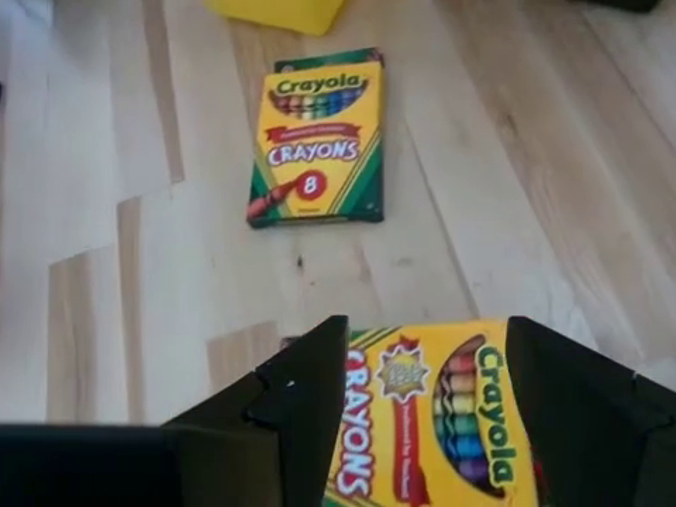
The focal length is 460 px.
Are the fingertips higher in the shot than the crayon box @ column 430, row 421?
Yes.
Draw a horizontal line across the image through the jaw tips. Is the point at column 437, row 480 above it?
No.
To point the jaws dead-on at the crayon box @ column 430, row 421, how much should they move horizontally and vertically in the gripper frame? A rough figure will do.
It's 1 cm right and 6 cm down in the gripper's frame.
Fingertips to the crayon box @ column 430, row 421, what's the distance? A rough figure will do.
8 cm from the fingertips.
